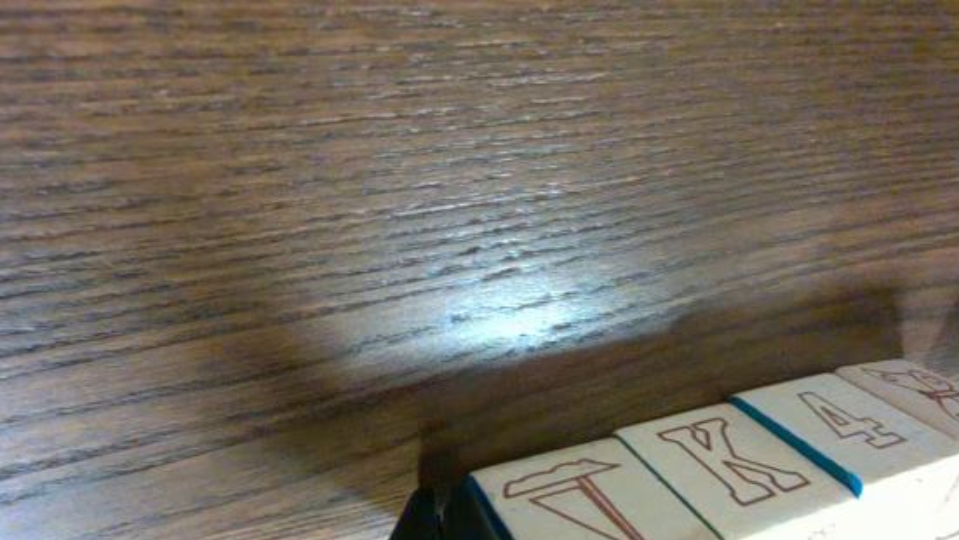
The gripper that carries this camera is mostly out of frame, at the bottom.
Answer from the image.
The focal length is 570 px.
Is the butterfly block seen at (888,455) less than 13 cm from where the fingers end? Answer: yes
